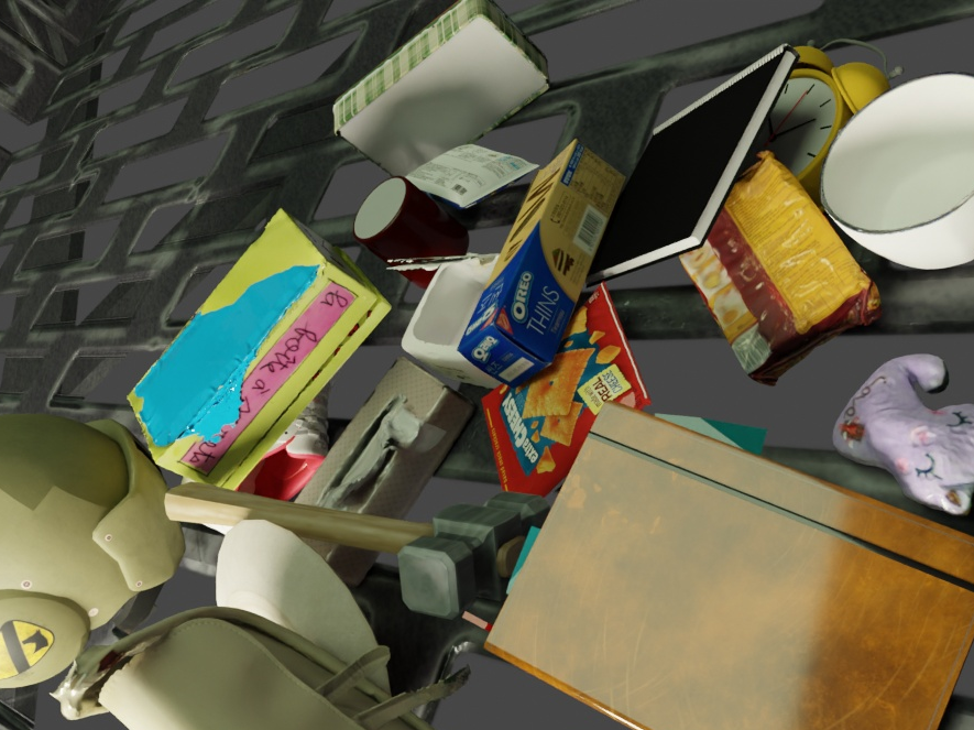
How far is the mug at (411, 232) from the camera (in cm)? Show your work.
Opposite edges: (374, 189), (465, 254)
Actual size ≈ 10.6 cm
Size in the image = √((465 − 374)² + (254 − 189)²) = 112 px
Focal length ≈ 1010 px
Distance from the camera = focal length × actual size ÷ size in the image = 1010 × 10.6 ÷ 112 = 95.6 cm
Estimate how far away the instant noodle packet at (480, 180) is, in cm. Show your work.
Opposite edges: (406, 178), (538, 165)
Actual size ≈ 12.7 cm
Size in the image = √((538 − 406)² + (178 − 165)²) = 133 px
Distance from the camera = focal length × actual size ÷ size in the image = 1010 × 12.7 ÷ 133 = 96.4 cm
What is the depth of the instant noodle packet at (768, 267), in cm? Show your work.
Opposite edges: (758, 152), (867, 324)
Actual size ≈ 13.0 cm
Size in the image = √((867 − 758)² + (324 − 152)²) = 204 px
Distance from the camera = focal length × actual size ÷ size in the image = 1010 × 13.0 ÷ 204 = 64.4 cm
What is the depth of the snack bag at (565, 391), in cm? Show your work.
Opposite edges: (603, 285), (505, 490)
Actual size ≈ 16.7 cm
Size in the image = √((603 − 505)² + (490 − 285)²) = 227 px
Distance from the camera = focal length × actual size ÷ size in the image = 1010 × 16.7 ÷ 227 = 74.3 cm
